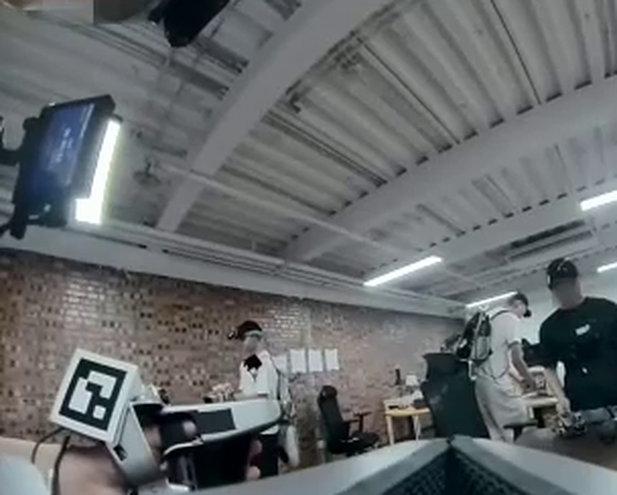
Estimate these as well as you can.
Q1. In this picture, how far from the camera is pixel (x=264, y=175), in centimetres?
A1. I'd say 307.1 centimetres.

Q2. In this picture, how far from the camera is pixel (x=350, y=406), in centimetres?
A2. I'd say 424.4 centimetres.

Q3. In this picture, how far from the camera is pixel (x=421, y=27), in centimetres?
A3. I'd say 159.7 centimetres.

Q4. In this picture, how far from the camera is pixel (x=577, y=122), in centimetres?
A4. I'd say 156.7 centimetres.

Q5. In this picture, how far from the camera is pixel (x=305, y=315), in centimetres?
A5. I'd say 450.2 centimetres.

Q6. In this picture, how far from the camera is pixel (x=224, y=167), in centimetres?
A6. I'd say 297.1 centimetres.

